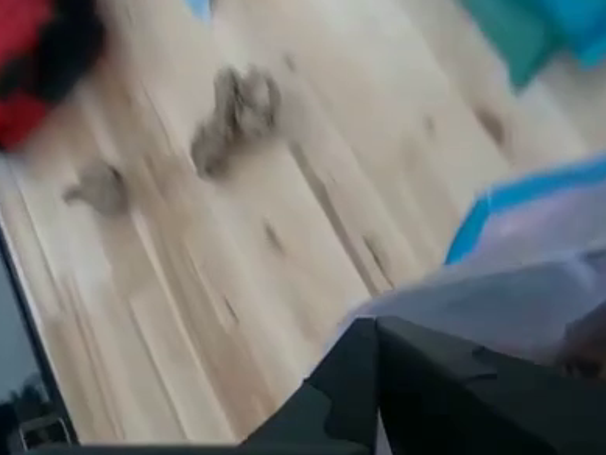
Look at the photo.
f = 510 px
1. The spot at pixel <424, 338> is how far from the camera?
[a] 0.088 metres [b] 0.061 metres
a
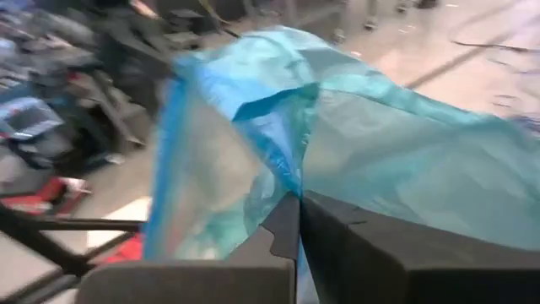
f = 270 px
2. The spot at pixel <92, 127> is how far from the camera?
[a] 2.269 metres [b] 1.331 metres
a
